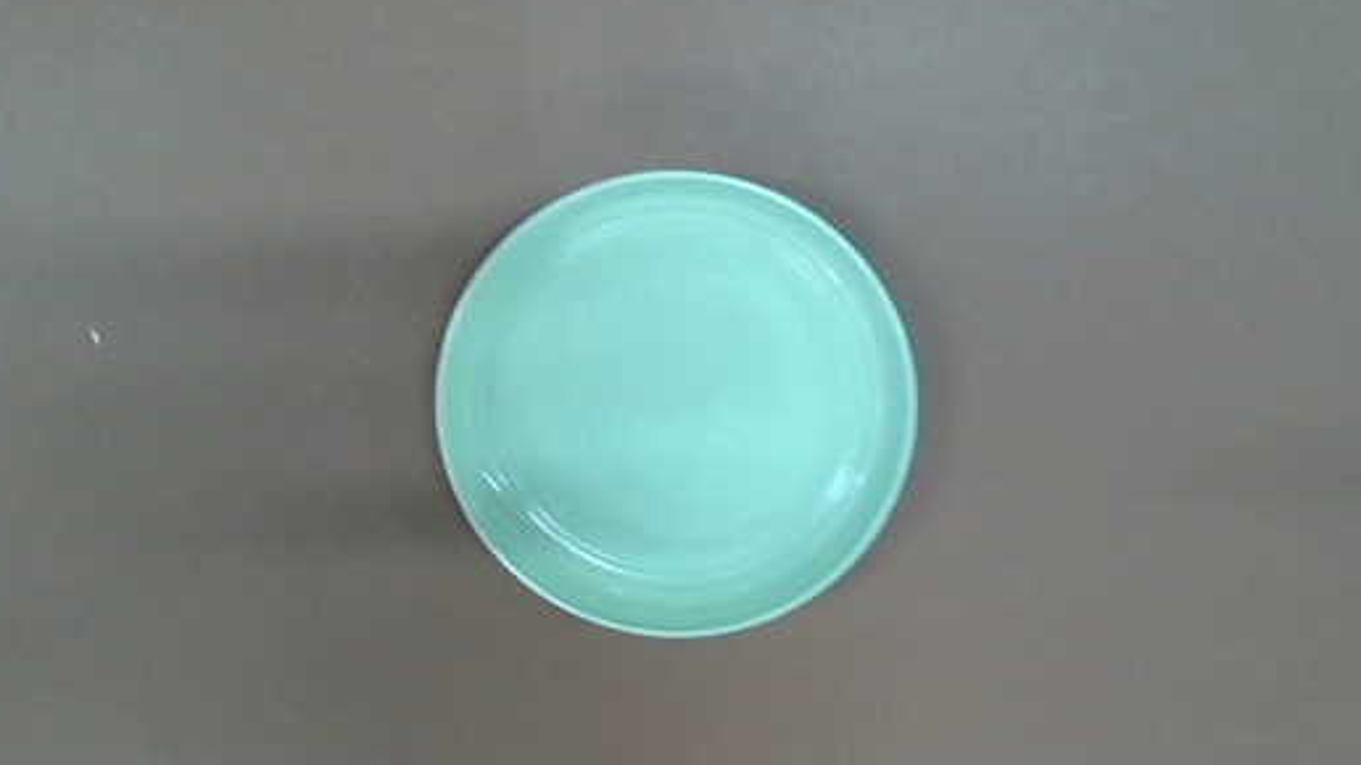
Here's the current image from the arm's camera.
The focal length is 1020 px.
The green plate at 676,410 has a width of 197mm.
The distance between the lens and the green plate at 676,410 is 440mm.
